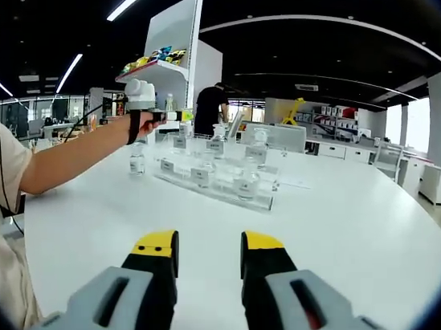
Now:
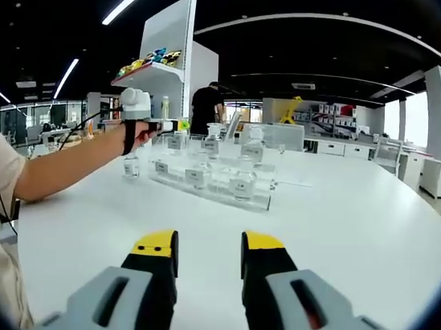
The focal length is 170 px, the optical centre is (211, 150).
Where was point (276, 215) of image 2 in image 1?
[278, 215]
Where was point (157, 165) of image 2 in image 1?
[162, 163]
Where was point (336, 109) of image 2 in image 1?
[338, 111]
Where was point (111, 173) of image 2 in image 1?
[116, 170]
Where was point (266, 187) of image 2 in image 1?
[268, 188]
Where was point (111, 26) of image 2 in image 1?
[115, 23]
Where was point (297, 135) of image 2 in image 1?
[299, 137]
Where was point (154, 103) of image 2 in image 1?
[158, 99]
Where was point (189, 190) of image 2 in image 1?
[194, 189]
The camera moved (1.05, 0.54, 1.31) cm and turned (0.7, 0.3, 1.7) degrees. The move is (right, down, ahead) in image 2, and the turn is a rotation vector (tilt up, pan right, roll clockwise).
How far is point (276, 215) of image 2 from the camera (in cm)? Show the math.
In image 1: (278, 215)
Lens distortion: too large to triangulate
Estimated depth ≈ 28.5 cm
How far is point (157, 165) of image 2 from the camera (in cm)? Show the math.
In image 1: (162, 163)
Lens distortion: small
Without the rotation = (162, 163) rotated by (-0.7, -0.3, -1.7) degrees = (161, 167)
Disparity in x = 161 - 157 = 4 px, too small to triangulate
Estimated depth ≈ 44.7 cm
